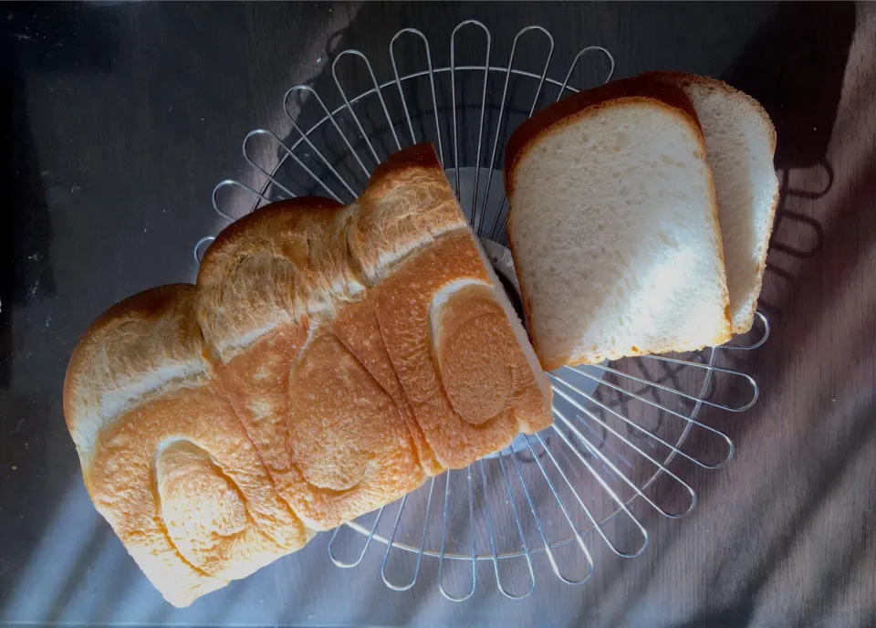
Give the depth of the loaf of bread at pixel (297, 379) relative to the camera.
roughly 31.6 centimeters
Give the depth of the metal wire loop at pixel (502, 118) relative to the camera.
roughly 41.5 centimeters
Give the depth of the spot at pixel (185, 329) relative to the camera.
roughly 32.1 centimeters
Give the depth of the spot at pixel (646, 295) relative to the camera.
roughly 36.2 centimeters
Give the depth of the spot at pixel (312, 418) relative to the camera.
roughly 31.4 centimeters
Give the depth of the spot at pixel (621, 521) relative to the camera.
roughly 42.6 centimeters
